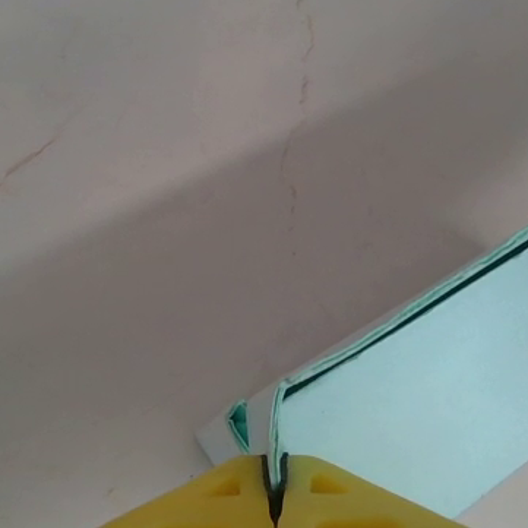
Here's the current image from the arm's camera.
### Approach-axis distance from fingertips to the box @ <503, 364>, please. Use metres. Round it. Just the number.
0.05

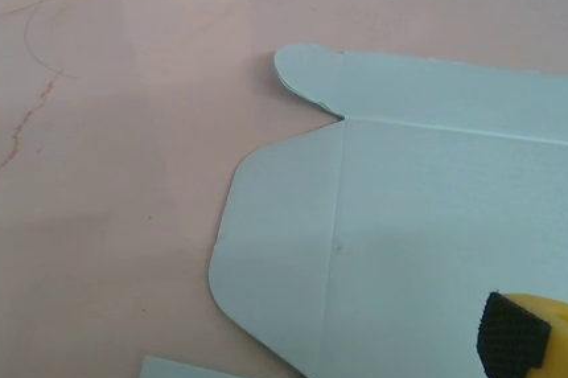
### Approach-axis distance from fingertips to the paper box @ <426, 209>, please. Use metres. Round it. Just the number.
0.08

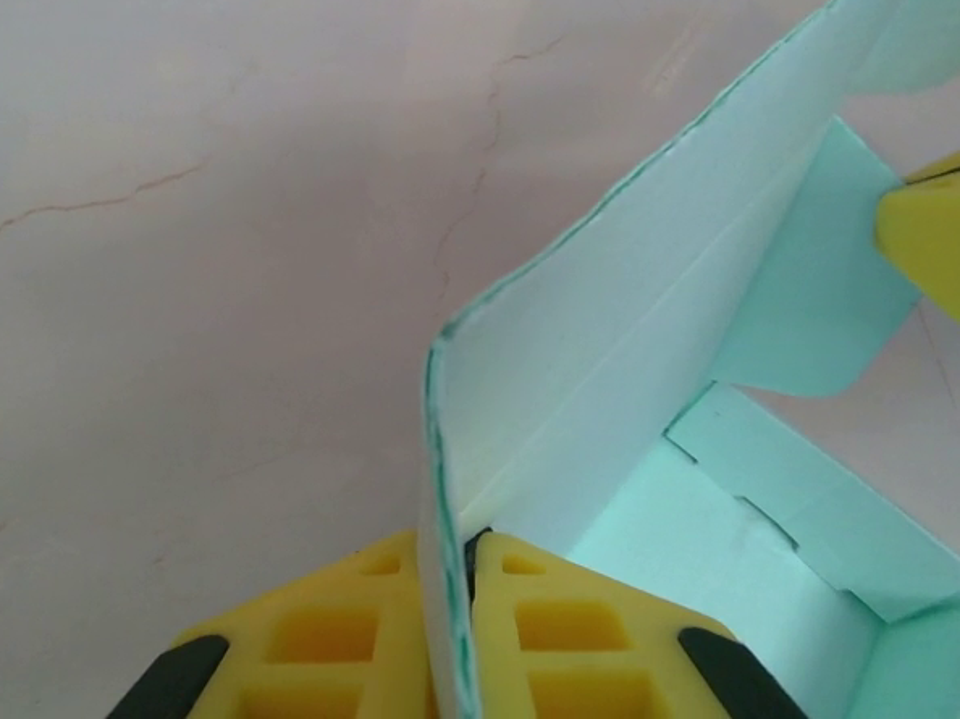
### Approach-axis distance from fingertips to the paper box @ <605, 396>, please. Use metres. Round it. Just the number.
0.04

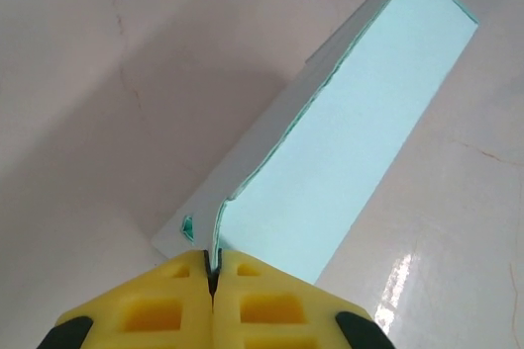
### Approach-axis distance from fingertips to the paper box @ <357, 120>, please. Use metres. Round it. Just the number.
0.05

